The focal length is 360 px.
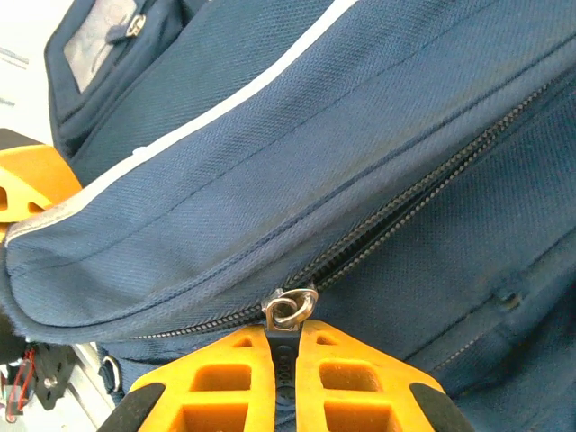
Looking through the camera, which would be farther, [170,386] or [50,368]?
[50,368]

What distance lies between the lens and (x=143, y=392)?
2.40 inches

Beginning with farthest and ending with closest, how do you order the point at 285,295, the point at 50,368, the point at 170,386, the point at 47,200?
1. the point at 50,368
2. the point at 47,200
3. the point at 285,295
4. the point at 170,386

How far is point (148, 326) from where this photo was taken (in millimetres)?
92

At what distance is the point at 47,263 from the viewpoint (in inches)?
4.57

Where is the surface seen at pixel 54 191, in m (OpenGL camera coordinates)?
(-0.091, 0.009, -0.139)

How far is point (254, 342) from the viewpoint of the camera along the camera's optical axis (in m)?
0.081

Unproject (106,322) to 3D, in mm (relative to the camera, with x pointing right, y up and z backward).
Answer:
(-50, -30, -98)

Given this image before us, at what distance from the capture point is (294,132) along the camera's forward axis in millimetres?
97

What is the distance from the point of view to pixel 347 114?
0.094 meters

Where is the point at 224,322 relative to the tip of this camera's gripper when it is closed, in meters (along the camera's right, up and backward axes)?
(-0.017, 0.005, 0.000)

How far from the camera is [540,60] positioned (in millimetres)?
84

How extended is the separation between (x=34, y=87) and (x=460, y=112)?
61.3cm

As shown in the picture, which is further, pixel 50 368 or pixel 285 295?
pixel 50 368

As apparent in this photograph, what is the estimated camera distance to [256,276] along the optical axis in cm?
8.8

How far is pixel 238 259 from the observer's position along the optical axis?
0.087m

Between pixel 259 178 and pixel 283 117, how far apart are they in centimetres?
1.8

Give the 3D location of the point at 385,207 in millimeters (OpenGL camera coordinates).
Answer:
(26, 2, -93)

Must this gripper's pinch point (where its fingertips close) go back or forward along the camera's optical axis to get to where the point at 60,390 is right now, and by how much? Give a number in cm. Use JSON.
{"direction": "forward", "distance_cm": 27.9}

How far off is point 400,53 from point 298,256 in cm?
5.9

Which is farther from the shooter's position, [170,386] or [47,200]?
[47,200]

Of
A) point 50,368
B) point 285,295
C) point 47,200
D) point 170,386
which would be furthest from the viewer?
point 50,368

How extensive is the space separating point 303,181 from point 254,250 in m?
0.022

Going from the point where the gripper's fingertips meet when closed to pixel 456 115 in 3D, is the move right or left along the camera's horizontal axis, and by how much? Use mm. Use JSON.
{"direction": "right", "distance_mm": 41}

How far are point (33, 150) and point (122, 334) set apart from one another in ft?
0.313

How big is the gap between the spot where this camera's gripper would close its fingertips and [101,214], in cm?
6.9

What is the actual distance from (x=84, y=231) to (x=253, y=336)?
6.8 centimetres
